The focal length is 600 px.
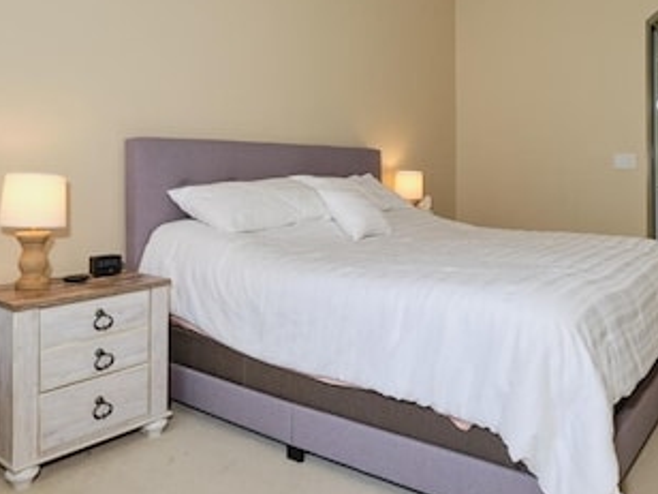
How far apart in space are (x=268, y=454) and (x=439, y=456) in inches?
31.0

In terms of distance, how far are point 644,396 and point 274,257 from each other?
57.2 inches

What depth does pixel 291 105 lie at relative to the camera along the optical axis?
3.72 meters

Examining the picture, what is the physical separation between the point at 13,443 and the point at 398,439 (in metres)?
1.28

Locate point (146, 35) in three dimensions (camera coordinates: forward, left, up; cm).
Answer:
(297, 87, 104)

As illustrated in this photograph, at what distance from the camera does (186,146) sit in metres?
3.07

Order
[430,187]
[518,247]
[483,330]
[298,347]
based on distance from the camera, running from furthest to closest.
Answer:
[430,187] → [518,247] → [298,347] → [483,330]

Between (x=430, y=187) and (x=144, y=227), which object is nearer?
(x=144, y=227)

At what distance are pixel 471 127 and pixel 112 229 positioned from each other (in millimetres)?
3291

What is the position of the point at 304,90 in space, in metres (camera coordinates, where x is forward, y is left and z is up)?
(3.79, 0.14, 1.00)

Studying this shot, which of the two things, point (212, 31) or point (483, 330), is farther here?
point (212, 31)

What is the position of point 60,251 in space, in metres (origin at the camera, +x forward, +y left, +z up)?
(2.82, 1.15, 0.00)

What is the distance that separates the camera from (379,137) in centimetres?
440

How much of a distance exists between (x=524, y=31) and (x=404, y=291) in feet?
12.0

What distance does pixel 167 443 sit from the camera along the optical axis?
2.57m

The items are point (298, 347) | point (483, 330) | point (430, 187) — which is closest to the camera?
point (483, 330)

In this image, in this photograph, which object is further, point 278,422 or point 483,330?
point 278,422

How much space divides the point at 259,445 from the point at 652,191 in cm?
357

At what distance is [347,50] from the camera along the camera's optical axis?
4.07 meters

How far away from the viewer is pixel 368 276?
2.11m

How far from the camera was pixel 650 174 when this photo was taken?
4.32m

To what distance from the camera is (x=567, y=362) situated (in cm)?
157

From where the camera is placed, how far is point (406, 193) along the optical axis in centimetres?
435
